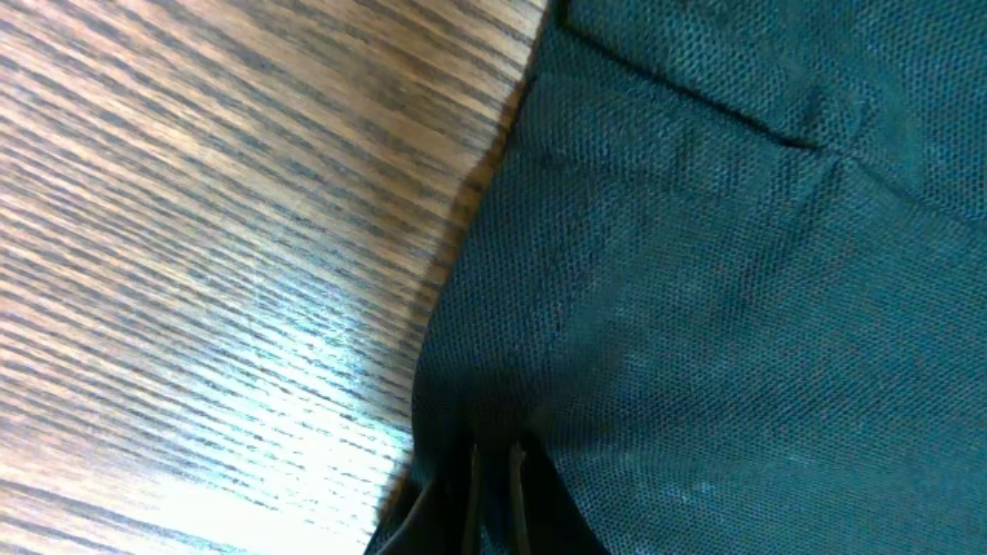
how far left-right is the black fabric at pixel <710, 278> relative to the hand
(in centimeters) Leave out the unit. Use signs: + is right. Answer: 3.9
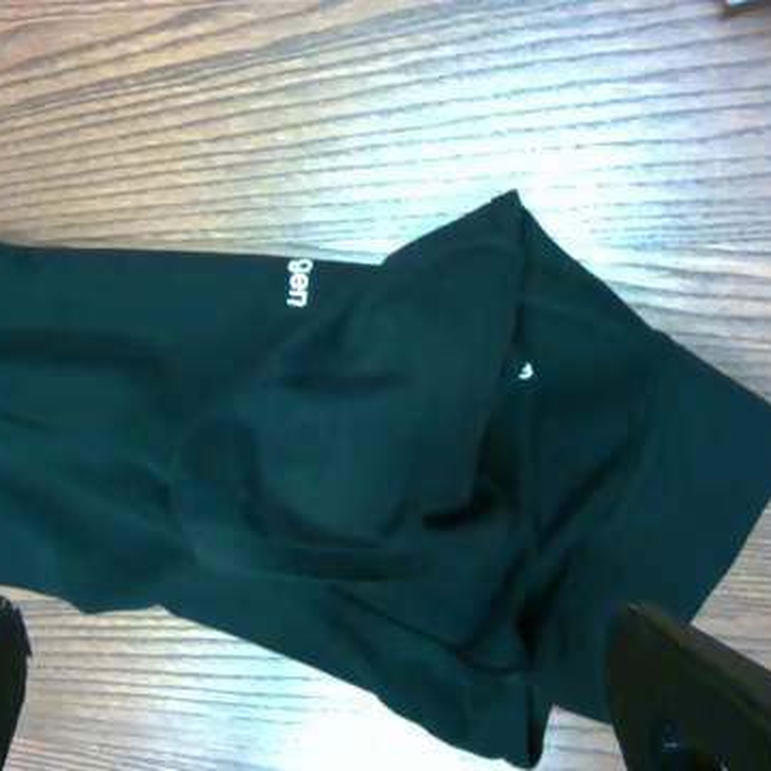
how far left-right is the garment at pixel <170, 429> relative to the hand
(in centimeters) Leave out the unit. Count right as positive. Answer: -7.1
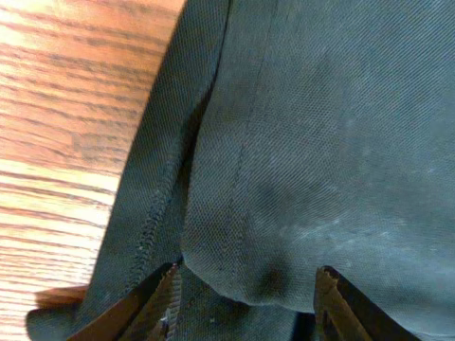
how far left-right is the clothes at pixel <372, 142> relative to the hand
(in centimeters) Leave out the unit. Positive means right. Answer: 4.9
